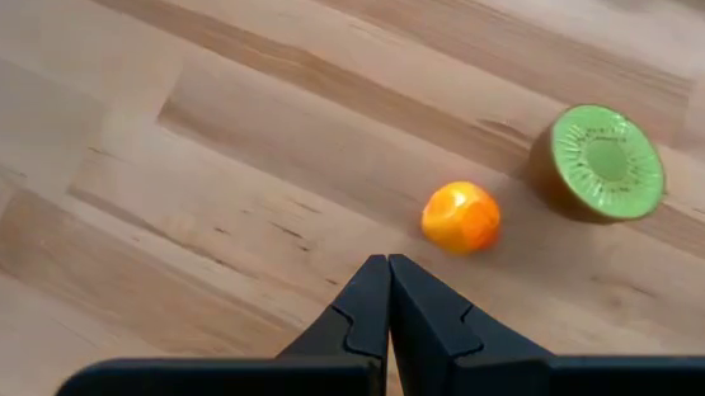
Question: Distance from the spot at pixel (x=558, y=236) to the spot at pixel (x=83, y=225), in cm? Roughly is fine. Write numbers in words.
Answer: twenty-two centimetres

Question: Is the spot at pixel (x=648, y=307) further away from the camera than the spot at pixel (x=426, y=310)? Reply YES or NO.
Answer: YES

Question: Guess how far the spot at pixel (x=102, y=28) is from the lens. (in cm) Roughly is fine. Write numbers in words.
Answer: twenty centimetres

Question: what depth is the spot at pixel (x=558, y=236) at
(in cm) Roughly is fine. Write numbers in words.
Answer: nineteen centimetres

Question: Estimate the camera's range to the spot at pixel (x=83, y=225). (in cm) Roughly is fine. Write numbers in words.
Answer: nineteen centimetres

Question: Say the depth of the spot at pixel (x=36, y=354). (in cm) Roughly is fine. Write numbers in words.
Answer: eighteen centimetres

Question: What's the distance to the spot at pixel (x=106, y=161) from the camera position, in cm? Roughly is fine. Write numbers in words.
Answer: nineteen centimetres

